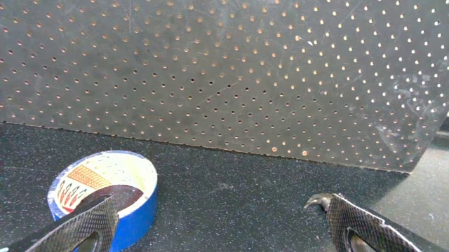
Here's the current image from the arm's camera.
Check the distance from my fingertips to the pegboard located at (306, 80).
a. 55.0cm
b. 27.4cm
b
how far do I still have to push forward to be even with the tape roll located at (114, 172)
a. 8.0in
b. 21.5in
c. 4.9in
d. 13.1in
c
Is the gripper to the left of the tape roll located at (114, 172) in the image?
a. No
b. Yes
a
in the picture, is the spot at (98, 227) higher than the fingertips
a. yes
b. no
b
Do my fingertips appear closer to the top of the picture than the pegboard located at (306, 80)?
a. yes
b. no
b
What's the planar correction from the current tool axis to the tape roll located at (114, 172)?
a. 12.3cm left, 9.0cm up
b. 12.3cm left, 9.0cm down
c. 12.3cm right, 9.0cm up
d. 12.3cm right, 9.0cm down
b
